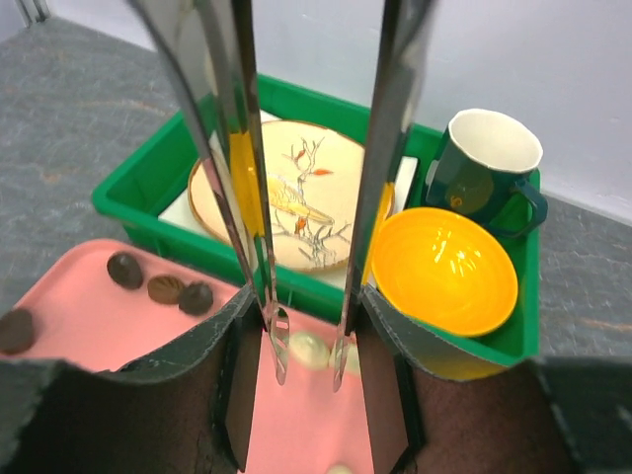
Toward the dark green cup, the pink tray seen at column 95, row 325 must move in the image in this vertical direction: up.
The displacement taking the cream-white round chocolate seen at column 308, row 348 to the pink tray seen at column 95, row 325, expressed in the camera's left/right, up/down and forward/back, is 6.8 in left, 0.6 in up and 0.2 in forward.
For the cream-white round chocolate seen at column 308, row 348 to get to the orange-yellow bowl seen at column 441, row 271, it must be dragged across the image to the right.
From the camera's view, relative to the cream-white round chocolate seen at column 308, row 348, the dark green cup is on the right.
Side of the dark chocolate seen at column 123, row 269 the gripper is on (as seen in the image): right
